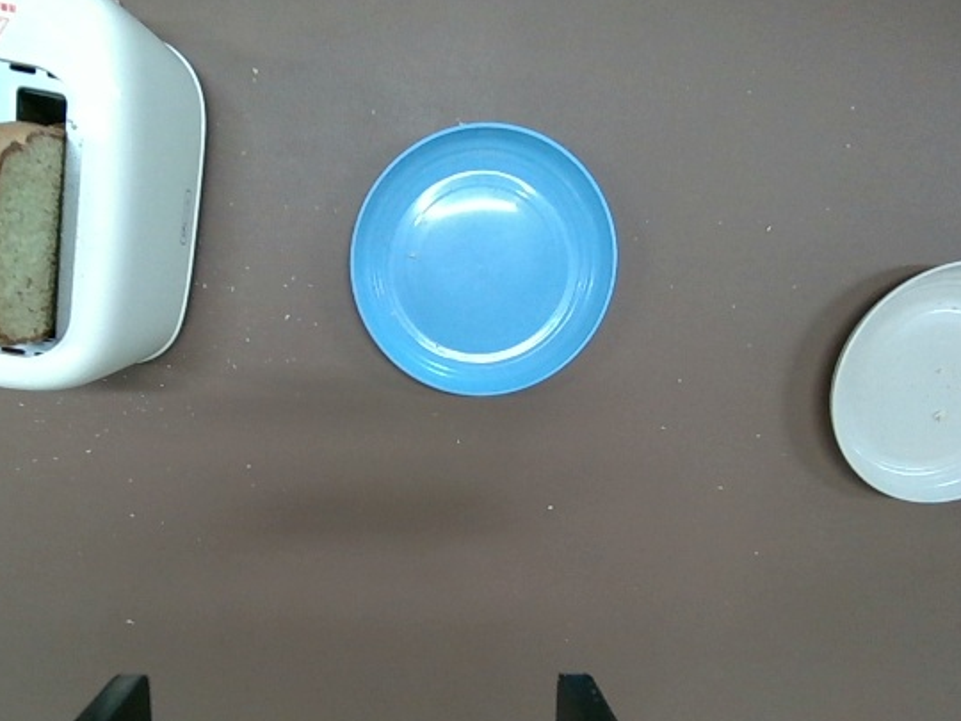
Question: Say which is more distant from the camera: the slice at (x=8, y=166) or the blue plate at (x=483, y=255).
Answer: blue plate

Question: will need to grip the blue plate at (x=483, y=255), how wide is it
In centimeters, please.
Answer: 19.7

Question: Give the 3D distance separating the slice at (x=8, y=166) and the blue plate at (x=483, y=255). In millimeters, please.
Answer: 326

